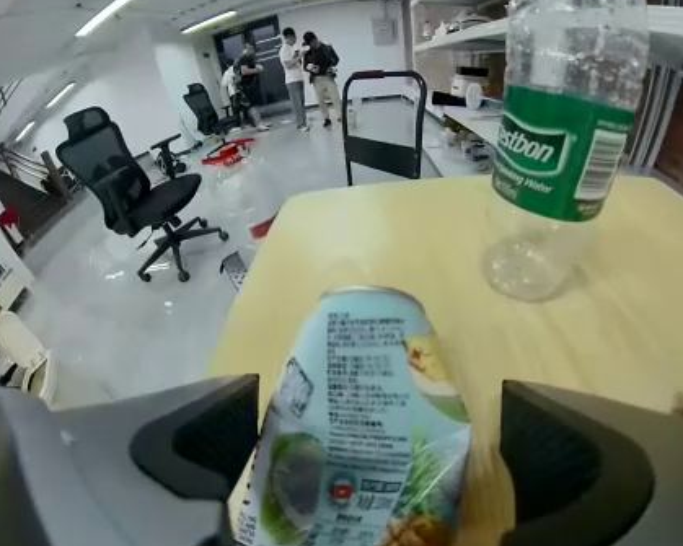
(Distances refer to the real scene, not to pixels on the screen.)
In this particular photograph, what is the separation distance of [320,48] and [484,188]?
4.140 m

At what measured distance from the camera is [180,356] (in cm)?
104.9

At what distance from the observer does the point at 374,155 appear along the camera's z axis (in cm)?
108.4

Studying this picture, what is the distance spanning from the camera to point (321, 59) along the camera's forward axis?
116.22 inches

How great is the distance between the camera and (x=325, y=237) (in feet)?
0.791

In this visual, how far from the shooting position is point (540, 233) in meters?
0.110

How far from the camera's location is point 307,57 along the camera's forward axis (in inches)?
117.02

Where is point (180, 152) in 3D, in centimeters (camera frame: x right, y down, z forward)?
(-339.3, -240.6, 440.0)

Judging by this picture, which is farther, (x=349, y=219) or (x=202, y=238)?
(x=202, y=238)

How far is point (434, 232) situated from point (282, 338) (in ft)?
0.521

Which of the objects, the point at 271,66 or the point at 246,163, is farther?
the point at 271,66

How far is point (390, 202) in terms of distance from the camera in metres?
0.264

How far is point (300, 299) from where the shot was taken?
18.9cm

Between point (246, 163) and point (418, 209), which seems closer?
point (418, 209)

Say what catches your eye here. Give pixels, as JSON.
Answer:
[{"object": "crushed pineapple-print can", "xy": [356, 504]}]

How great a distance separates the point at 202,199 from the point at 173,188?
0.950 meters

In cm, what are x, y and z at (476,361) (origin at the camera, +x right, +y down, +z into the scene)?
(7.6, 5.2, 12.4)

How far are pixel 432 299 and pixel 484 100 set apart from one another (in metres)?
1.526
